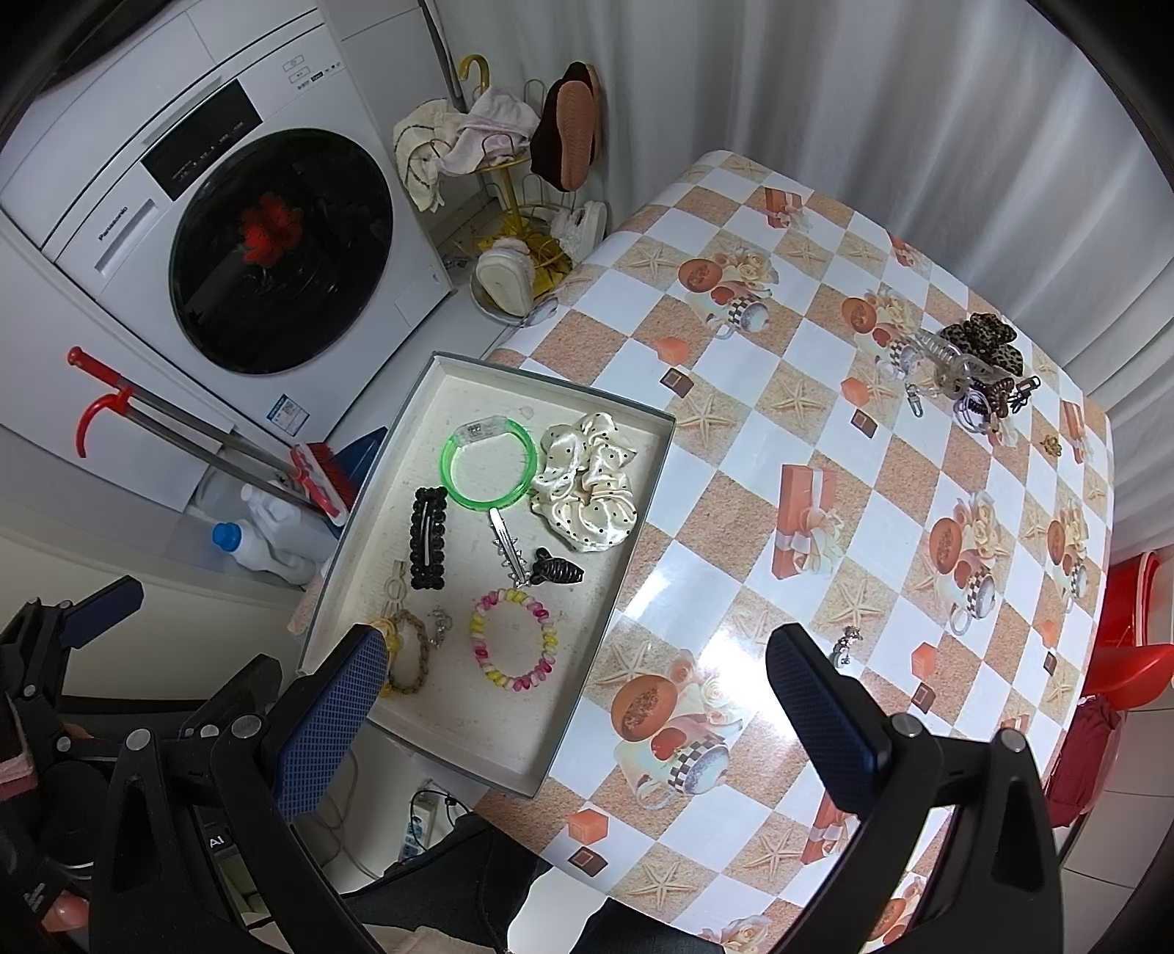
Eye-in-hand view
is the tray near (481, 767) down or up from the scrunchie in the photo? one word answer
=> down
Is the width of the scrunchie smaller than 120 millimetres?
=> yep
